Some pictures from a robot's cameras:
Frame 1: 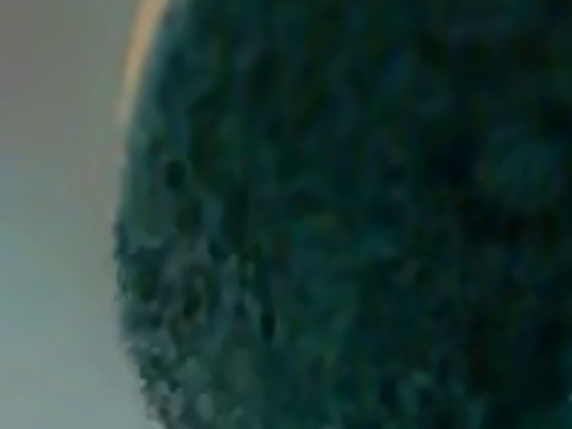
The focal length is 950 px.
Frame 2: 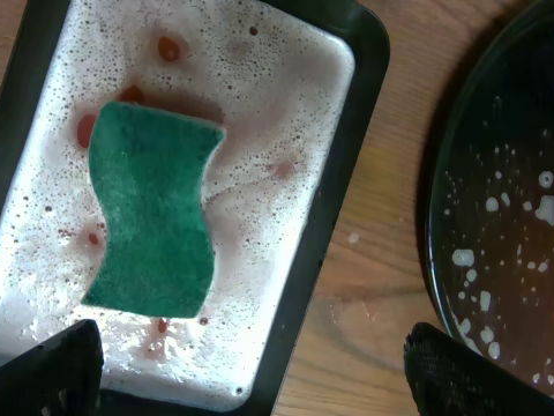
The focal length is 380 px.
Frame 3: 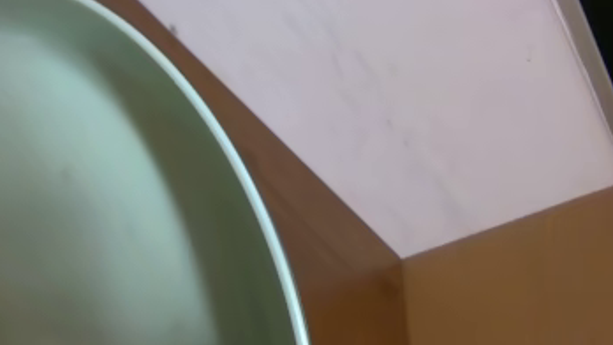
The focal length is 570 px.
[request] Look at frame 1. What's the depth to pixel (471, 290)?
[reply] 65 millimeters
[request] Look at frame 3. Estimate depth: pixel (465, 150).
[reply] 767 millimeters
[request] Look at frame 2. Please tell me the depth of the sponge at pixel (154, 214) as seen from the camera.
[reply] 210 millimeters
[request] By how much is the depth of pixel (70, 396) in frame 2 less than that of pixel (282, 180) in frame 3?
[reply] 641 millimeters
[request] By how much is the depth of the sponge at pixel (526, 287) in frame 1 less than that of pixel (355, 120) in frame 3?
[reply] 668 millimeters
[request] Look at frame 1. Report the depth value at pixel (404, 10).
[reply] 66 millimeters
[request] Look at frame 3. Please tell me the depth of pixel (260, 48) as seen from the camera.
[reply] 655 millimeters
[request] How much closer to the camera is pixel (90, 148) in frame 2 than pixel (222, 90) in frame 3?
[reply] 483 millimeters
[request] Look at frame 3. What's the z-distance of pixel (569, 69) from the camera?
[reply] 673 millimeters
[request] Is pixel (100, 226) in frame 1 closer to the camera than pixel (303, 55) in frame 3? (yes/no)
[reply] yes
